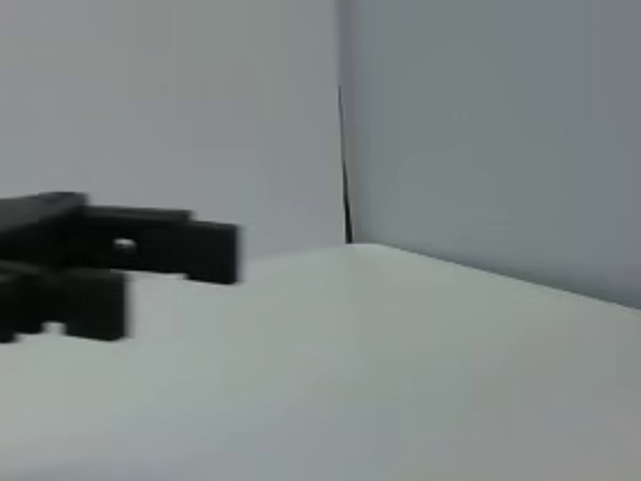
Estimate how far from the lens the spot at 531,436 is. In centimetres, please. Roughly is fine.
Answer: around 59 centimetres
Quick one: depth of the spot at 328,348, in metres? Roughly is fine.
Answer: around 0.74 metres
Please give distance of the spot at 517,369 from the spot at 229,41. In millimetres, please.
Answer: around 368 millimetres
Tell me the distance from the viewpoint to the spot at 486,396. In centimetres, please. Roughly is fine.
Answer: around 65 centimetres
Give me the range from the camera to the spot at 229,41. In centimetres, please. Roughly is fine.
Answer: around 95 centimetres
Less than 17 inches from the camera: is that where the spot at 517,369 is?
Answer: nope
